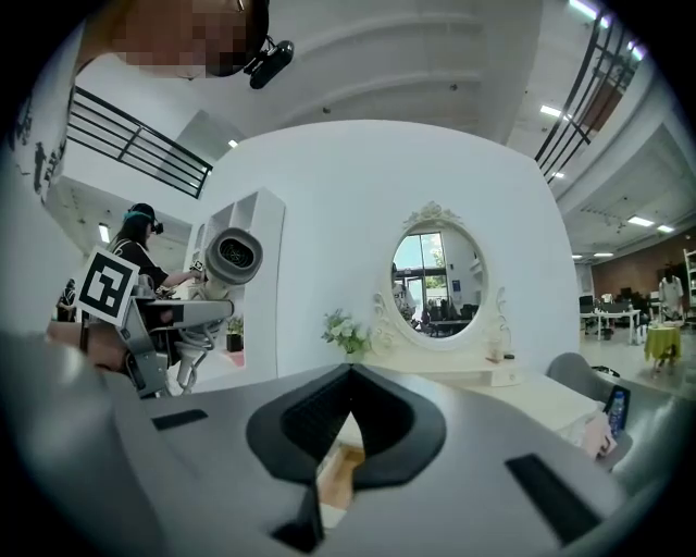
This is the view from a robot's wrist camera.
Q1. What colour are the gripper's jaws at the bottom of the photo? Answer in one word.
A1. Black

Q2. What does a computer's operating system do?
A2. It manages the computer's hardware and lets other programs run on it.

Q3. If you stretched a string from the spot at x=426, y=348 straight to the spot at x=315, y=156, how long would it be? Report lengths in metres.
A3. 1.550 meters

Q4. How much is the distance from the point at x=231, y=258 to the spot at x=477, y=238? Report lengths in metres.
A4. 0.921 meters

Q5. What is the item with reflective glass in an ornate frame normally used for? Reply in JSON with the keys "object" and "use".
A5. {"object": "mirror", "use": "looking at your own reflection"}

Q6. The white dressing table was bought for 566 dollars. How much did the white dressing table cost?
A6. The white dressing table cost 566 dollars.

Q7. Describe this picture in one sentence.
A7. A wide-angle view over a grey gripper with black jaws shows a white dressing table with an ornate mirror in a bright open room, with people nearby.

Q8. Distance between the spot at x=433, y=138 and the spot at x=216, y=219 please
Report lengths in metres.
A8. 1.824 meters

